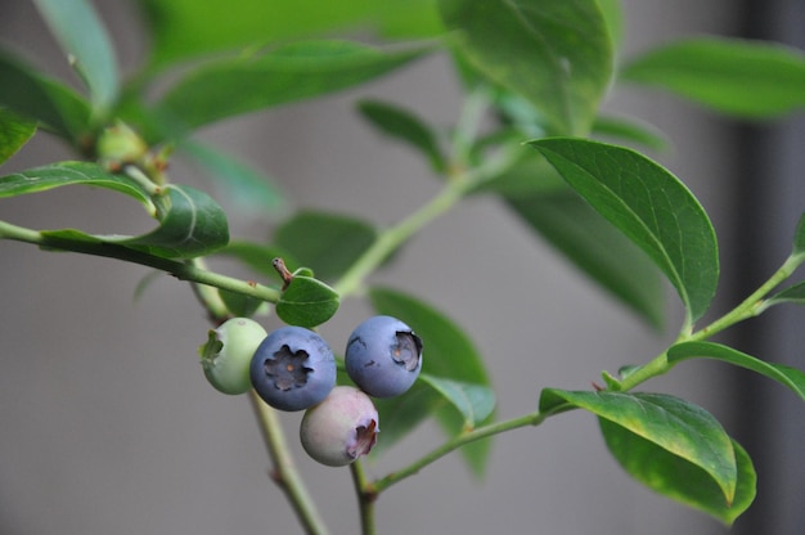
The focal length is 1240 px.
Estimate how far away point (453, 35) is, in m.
0.279
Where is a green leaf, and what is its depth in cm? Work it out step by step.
Location: (274, 80)
Opposite edges: (156, 111), (426, 49)
Size in pixels = sqrt((426 - 156)**2 + (111 - 49)**2) = 277 px
True size ~ 5.7 cm
Distance from the camera = focal length * true size / size in pixels = 1240 * 5.7 / 277 = 25.5 cm
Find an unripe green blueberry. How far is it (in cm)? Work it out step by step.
Location: (340, 427)
Opposite edges: (311, 455), (369, 398)
Size in pixels = sqrt((369 - 311)**2 + (455 - 398)**2) = 81 px
True size ~ 1.3 cm
Distance from the camera = focal length * true size / size in pixels = 1240 * 1.3 / 81 = 19.9 cm
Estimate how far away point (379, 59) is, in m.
0.251
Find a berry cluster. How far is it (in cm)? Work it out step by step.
Location: (313, 378)
Opposite edges: (202, 360), (410, 386)
Size in pixels = sqrt((410 - 202)**2 + (386 - 360)**2) = 210 px
True size ~ 3.4 cm
Distance from the camera = focal length * true size / size in pixels = 1240 * 3.4 / 210 = 20.1 cm
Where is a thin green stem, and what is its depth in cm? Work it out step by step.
Location: (716, 324)
Opposite edges: (619, 390), (804, 261)
Size in pixels = sqrt((804 - 619)**2 + (390 - 261)**2) = 226 px
True size ~ 4.0 cm
Distance from the camera = focal length * true size / size in pixels = 1240 * 4.0 / 226 = 21.9 cm
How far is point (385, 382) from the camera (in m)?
0.199
